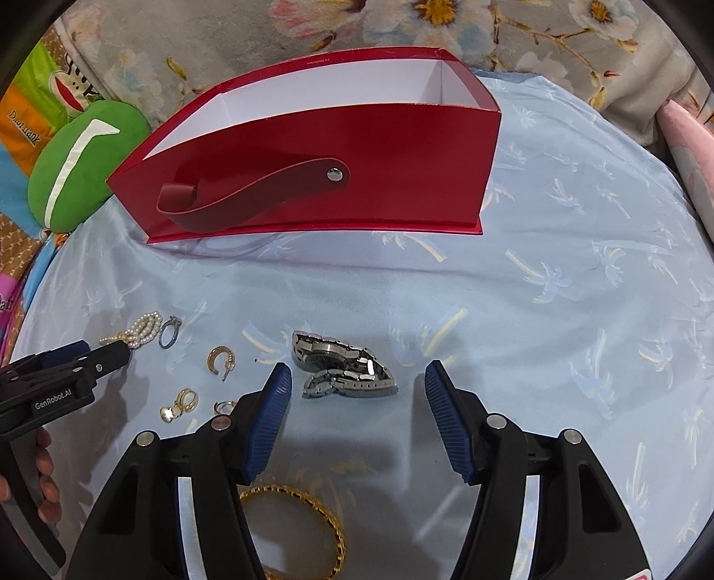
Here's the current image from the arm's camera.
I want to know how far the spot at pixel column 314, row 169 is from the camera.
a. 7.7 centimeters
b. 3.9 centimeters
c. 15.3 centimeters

c. 15.3 centimeters

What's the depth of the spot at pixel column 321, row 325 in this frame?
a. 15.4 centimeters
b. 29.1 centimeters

a. 15.4 centimeters

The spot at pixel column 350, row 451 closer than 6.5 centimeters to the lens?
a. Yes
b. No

b. No

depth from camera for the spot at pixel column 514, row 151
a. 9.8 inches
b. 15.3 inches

a. 9.8 inches

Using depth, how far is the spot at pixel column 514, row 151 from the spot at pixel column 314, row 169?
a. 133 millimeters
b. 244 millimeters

b. 244 millimeters

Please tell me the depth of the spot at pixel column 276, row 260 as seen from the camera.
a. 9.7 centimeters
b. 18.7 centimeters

b. 18.7 centimeters

